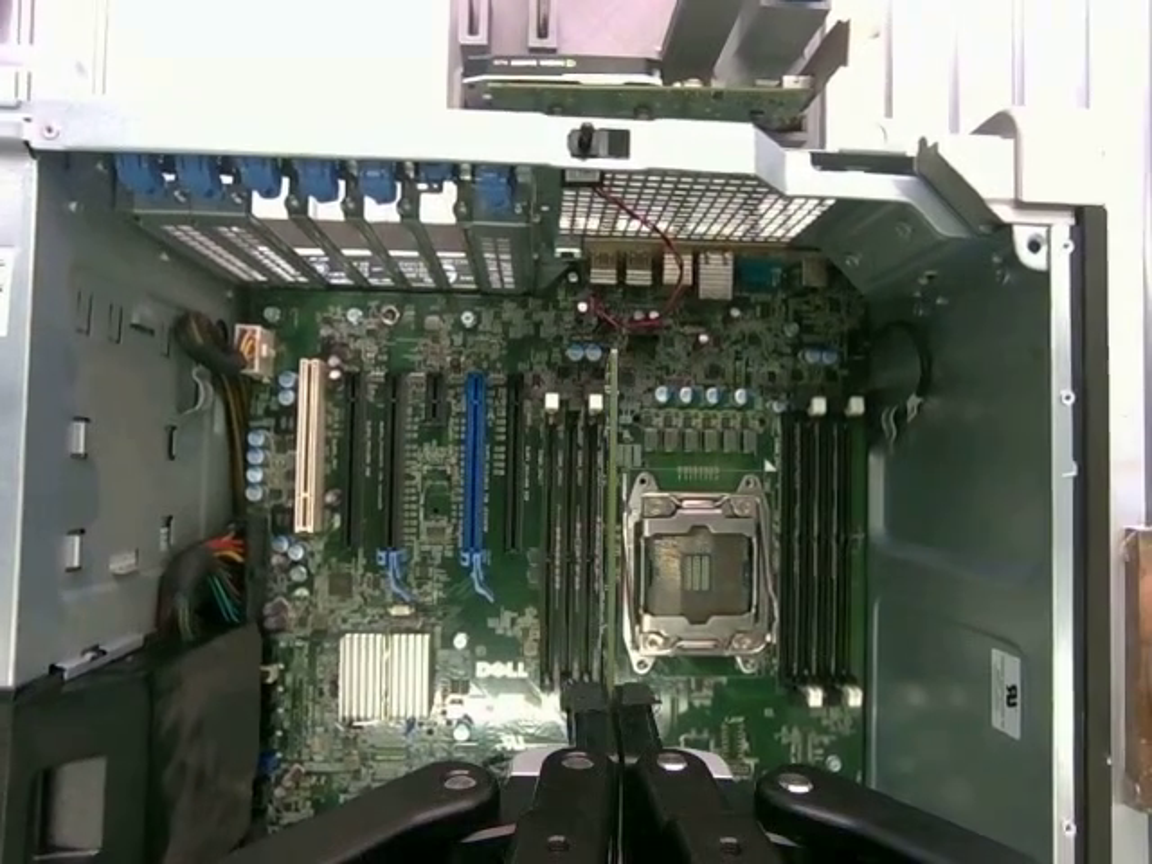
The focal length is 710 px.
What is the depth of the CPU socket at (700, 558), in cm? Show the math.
Real size ≈ 8.4 cm
Edge pixels: (700, 492), (700, 656)
Size in the image = 656 − 492 = 164 px
Depth = focal length × real size / size in the image = 710 × 8.4 / 164 = 36.4 cm
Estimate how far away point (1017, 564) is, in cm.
25.8
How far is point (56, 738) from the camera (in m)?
0.219
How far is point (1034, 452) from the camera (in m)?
0.241
